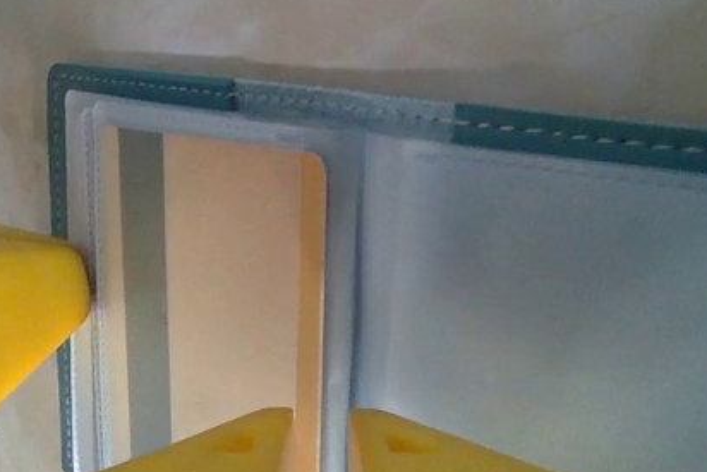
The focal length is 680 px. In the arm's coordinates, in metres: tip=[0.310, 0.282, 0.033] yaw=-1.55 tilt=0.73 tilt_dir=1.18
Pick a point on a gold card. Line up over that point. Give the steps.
Gold card: at (225, 284)
Where the gripper would land: (401, 388)
Gap right in the picture ≈ -0.035 m
Gap up in the picture ≈ 0.012 m
Picture right, in the arm's axes = (cos(yaw), sin(yaw)) = (cos(-1.55), sin(-1.55)) = (0.021, -1.000)
Picture up, in the arm's axes = (-sin(yaw), cos(yaw)) = (1.000, 0.021)
Move = gap right × picture right + gap up × picture up = -0.035 × (0.021, -1.000) + 0.012 × (1.000, 0.021) = (0.011, 0.035) m
New position = tip + move = (0.310, 0.282) + (0.011, 0.035) = (0.321, 0.317) m
Length of the move = √(0.011² + 0.035²) = 0.037 m
Already lined up (within 0.02 m)? 0.037 ≥ 0.02, so no
